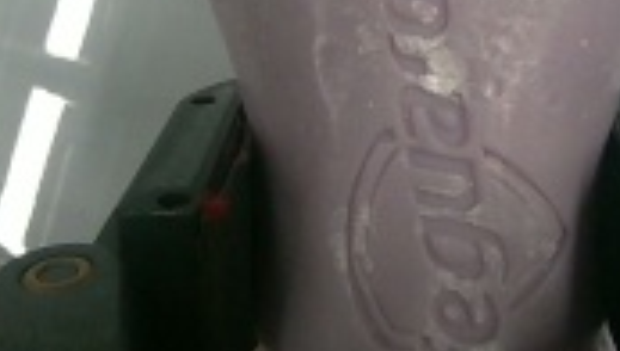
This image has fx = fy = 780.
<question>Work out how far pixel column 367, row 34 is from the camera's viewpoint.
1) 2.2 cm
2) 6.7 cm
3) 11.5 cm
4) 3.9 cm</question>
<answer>2</answer>
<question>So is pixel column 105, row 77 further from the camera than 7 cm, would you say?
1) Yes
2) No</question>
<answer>1</answer>
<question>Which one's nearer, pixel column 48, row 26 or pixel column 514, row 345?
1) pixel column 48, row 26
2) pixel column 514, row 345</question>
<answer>2</answer>
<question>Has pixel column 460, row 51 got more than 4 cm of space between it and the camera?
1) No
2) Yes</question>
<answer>2</answer>
